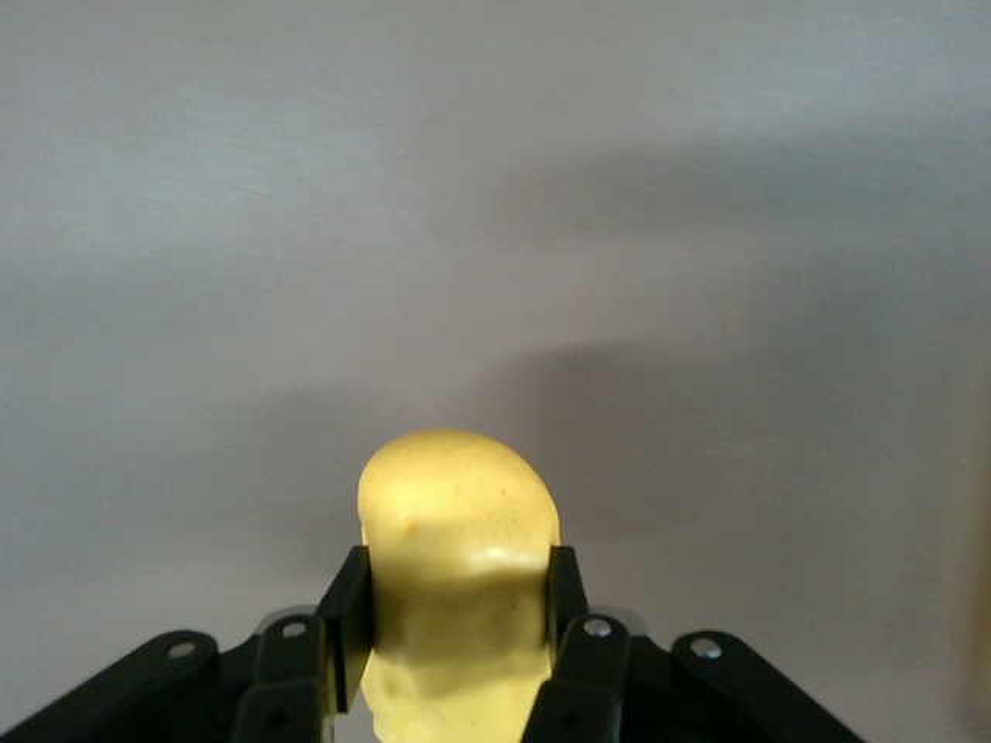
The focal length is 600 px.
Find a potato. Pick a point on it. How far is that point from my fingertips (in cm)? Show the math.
Where the fingertips would meet: pixel (462, 604), depth ≈ 16.4 cm
Potato: pixel (459, 534), depth ≈ 13.2 cm
Ahead = object depth − fingertip depth = 13.2 − 16.4 = -3.2 cm
Right of the fingertips ≈ 0.1 cm
Down from the fingertips ≈ -2.8 cm
Total distance = √(ahead² + right² + down²) = √((-3.2)² + 0.1² + (-2.8)²) = 4.3 cm
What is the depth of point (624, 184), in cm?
22.6
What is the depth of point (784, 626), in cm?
28.4
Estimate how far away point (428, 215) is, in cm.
22.9
